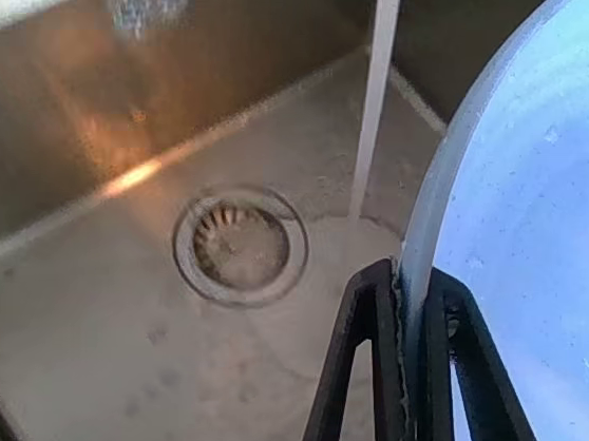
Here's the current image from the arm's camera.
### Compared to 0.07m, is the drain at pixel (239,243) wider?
yep

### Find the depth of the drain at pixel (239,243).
609mm

